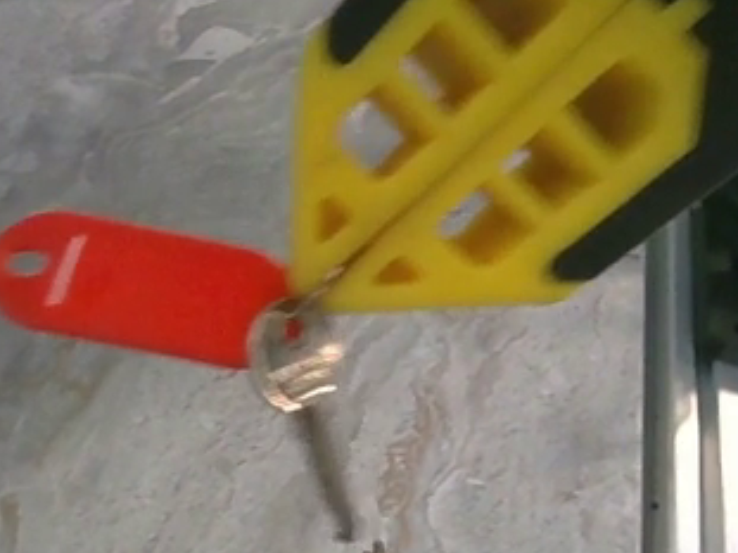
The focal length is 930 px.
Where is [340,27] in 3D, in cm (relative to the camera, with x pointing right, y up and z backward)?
(-0.4, 3.1, -12.0)

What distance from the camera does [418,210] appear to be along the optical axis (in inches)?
5.05

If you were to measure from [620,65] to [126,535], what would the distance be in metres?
0.214

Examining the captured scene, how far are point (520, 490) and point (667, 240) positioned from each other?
0.149 metres

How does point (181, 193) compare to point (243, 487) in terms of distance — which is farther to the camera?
point (181, 193)

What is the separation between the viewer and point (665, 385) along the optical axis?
35.6 centimetres

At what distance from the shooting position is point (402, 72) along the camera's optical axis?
0.121 metres

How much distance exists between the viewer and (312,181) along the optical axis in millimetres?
128

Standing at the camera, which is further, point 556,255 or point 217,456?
point 217,456

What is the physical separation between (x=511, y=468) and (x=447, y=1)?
0.748 feet

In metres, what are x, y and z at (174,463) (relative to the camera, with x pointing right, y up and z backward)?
(-0.062, -0.060, -0.292)

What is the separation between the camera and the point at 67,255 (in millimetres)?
141

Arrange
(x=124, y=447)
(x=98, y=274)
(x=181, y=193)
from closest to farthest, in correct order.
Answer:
(x=98, y=274) → (x=124, y=447) → (x=181, y=193)

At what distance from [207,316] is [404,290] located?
0.096 ft

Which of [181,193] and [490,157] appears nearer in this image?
[490,157]

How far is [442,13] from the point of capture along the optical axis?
0.385 feet

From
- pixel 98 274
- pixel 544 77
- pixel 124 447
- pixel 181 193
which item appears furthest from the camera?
pixel 181 193

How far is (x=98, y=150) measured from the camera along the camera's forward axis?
367mm

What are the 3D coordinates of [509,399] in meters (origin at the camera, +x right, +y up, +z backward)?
(0.050, -0.045, -0.335)

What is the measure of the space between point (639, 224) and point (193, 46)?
1.070ft

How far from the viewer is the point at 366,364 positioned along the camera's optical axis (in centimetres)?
33.1

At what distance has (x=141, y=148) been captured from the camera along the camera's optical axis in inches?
14.66

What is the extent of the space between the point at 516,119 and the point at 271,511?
0.652ft
